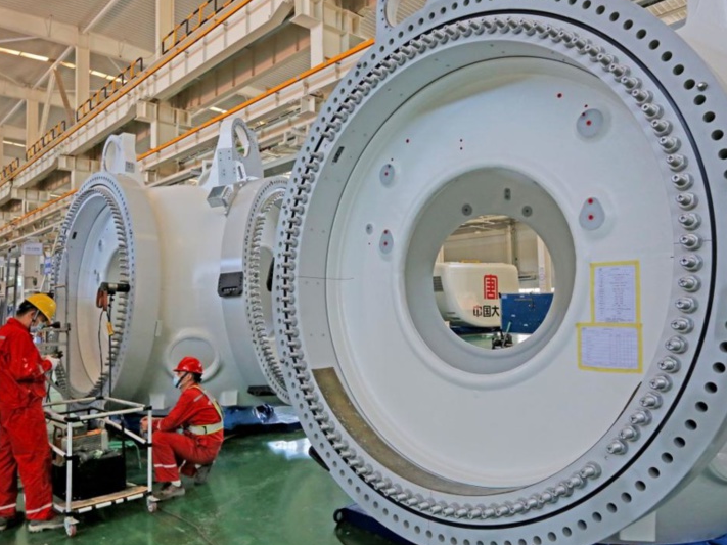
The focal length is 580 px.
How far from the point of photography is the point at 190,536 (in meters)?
2.83

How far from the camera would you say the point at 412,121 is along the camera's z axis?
7.66 ft

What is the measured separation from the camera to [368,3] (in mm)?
6489

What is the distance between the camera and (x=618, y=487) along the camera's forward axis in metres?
1.44

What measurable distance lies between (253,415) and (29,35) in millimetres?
11567

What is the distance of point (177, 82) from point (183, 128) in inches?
56.8

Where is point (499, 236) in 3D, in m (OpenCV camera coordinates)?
(4.99, -1.31, 21.48)

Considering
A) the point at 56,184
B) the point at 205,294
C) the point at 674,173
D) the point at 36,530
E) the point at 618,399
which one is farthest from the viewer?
the point at 56,184

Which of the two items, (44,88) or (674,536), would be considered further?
(44,88)

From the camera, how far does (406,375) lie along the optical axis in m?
2.25

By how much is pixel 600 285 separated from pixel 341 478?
1.12m

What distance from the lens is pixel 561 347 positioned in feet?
6.07

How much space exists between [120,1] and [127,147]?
8.33m

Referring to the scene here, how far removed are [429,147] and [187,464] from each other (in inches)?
101

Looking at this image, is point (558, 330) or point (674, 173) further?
point (558, 330)

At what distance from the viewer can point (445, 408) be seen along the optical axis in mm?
2112

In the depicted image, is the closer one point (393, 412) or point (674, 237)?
point (674, 237)

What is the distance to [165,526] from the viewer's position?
2972mm

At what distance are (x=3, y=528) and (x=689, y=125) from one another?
3.49 meters

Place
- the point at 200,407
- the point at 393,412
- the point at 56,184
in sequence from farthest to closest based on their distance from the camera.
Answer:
1. the point at 56,184
2. the point at 200,407
3. the point at 393,412

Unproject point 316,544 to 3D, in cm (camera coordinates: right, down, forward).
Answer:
(-22, 129, 270)

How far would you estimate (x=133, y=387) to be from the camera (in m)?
4.54

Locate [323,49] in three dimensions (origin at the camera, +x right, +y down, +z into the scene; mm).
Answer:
(-434, -2402, 6231)
